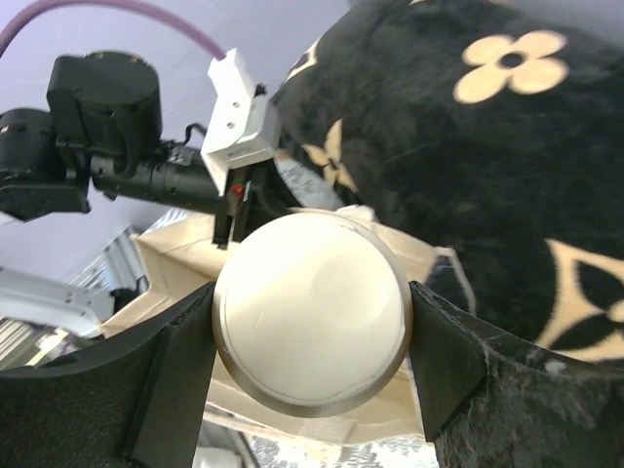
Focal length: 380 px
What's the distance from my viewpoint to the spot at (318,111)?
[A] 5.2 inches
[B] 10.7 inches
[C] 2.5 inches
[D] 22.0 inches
D
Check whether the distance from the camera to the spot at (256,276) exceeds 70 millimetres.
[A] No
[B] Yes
B
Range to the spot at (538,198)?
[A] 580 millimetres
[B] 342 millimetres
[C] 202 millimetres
B
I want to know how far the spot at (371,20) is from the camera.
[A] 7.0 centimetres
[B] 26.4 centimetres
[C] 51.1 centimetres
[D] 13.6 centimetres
C
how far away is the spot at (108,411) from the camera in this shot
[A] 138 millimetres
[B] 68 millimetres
B
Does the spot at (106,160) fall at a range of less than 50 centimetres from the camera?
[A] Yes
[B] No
A
